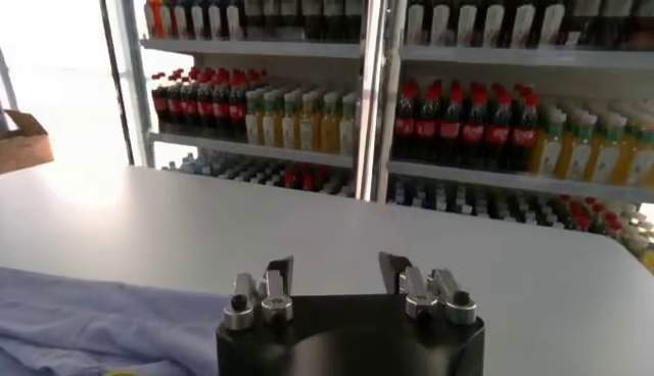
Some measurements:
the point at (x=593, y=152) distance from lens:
0.940 meters.
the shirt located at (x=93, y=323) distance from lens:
0.332 meters.
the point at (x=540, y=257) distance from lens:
0.482 meters.
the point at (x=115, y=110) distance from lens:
2.114 meters.
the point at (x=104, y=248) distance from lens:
0.459 meters.
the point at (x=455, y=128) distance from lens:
1.040 meters.
